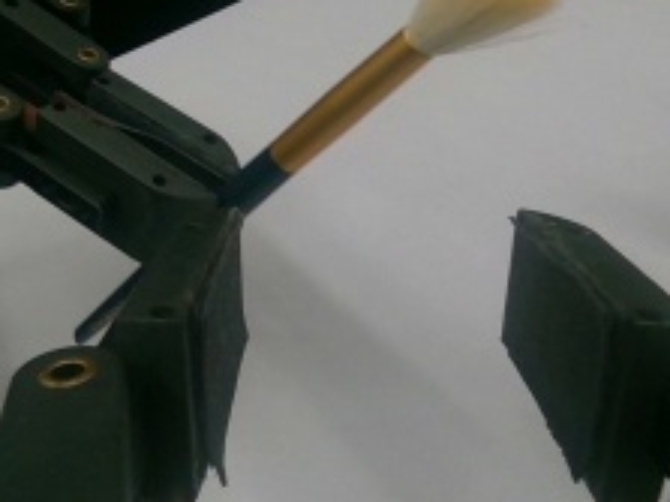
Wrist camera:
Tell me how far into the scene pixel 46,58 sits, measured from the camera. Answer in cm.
14.8
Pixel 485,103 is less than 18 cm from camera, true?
No.
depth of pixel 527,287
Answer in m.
0.094
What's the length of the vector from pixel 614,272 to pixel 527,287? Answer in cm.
1.5
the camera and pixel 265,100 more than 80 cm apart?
No.
